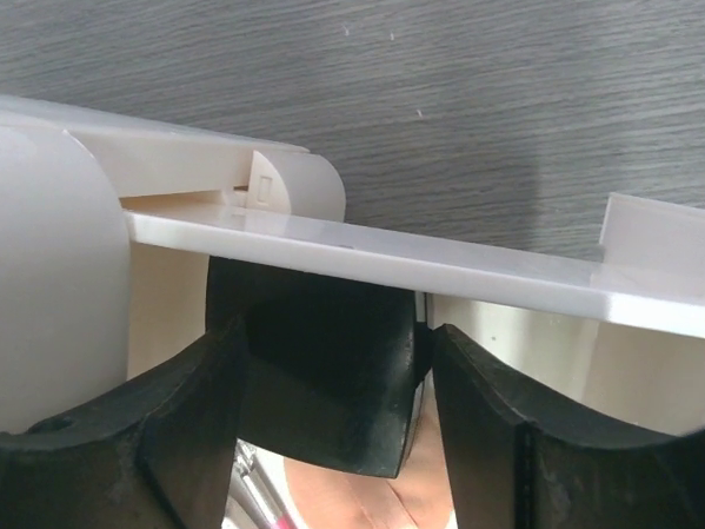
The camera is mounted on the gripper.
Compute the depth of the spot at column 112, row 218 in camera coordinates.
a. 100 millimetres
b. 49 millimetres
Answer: a.
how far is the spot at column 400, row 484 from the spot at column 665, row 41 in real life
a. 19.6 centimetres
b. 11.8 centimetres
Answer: a.
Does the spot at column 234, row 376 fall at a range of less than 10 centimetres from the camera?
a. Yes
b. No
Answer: b.
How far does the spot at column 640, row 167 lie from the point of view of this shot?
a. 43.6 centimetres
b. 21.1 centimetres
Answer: b.
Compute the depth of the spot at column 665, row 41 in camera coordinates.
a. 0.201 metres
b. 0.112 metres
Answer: a.
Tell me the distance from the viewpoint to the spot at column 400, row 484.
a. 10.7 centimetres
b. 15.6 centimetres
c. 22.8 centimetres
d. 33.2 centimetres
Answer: b.
